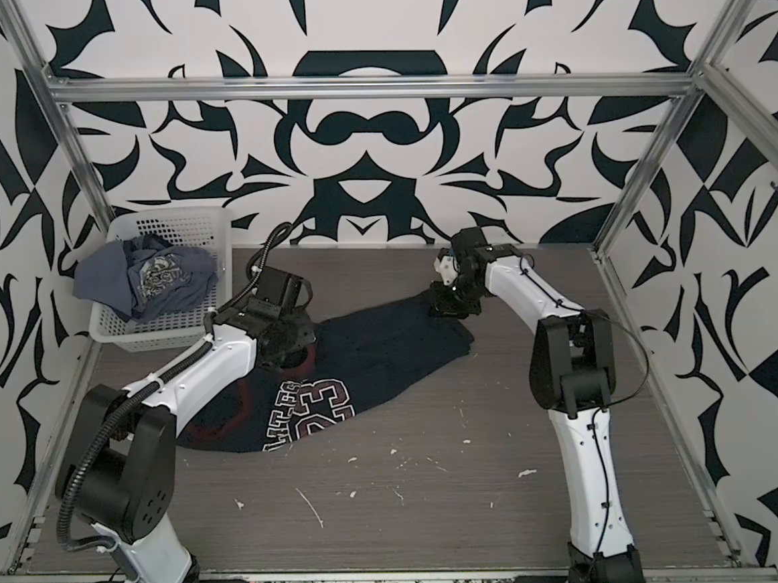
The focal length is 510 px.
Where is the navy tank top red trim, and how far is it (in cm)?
(293, 397), 92.2 cm
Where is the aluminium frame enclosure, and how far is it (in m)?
(64, 88), 0.941 m
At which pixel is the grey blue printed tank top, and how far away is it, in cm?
(149, 278), 107.1 cm
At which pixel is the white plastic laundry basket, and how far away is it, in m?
(209, 230), 1.202 m
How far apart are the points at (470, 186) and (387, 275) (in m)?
0.290
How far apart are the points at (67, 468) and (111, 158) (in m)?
0.797
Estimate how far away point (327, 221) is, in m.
1.224
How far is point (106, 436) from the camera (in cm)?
42.7
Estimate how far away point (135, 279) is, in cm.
103.6
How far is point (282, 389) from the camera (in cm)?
92.8
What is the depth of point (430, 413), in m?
0.962
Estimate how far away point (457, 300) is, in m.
0.966
